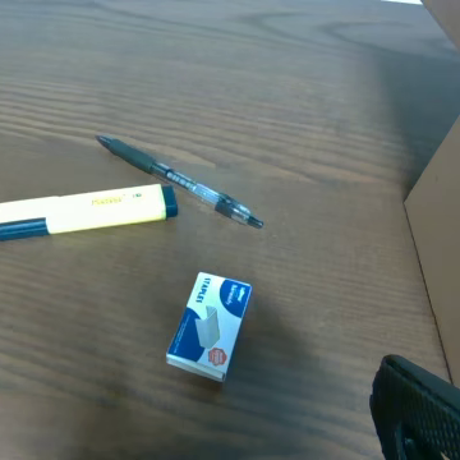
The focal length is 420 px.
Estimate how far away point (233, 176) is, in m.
0.304
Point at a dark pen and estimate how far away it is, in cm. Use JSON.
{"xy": [225, 205], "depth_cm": 27.9}
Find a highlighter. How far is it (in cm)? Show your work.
Location: (134, 205)
Edge pixels: (81, 195), (85, 229)
Span in pixels = sqrt((85 - 81)**2 + (229 - 195)**2) = 34 px
Actual span ~ 2.2 cm
Distance from the camera = focal length * actual span / span in pixels = 420 * 2.2 / 34 = 27.2 cm
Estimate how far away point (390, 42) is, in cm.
43.8
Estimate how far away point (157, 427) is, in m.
0.197
